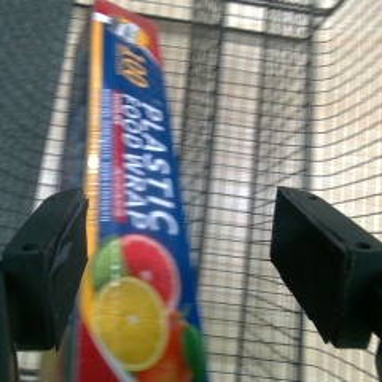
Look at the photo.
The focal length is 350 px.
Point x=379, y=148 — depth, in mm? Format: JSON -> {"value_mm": 376}
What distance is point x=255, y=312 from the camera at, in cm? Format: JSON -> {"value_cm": 32.5}
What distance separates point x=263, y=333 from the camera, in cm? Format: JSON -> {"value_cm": 32.4}
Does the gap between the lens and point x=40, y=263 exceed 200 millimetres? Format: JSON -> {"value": false}
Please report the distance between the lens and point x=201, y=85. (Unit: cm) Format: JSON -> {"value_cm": 35.1}
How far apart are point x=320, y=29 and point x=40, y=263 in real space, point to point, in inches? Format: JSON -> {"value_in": 15.9}
